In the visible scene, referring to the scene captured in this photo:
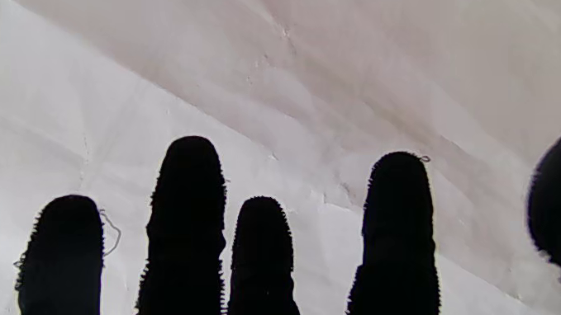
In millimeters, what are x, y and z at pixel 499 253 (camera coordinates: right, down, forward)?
(179, 81, 394)

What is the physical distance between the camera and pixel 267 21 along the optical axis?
0.269 metres

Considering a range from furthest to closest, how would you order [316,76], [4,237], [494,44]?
1. [494,44]
2. [316,76]
3. [4,237]

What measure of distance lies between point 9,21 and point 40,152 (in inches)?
2.63

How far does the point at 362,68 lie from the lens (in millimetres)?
304

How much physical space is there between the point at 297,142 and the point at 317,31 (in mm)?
68

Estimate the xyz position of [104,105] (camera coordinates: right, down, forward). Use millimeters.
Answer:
(-96, -28, 238)

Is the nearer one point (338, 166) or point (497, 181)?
point (338, 166)

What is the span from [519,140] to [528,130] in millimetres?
11

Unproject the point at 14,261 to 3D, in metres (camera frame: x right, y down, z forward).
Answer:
(-0.146, 0.057, 0.228)

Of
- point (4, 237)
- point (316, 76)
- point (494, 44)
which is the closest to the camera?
point (4, 237)

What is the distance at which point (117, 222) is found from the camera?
250mm

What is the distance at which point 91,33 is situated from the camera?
0.756 ft

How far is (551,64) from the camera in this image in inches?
14.81

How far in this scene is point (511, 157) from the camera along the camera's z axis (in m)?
0.382

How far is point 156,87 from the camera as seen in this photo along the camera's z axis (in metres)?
0.248

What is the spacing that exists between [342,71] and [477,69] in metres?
0.115

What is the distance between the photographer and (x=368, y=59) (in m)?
0.305

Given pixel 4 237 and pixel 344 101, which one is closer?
pixel 4 237

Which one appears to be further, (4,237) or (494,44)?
(494,44)

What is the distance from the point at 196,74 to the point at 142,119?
0.131 ft

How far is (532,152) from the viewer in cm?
39.0
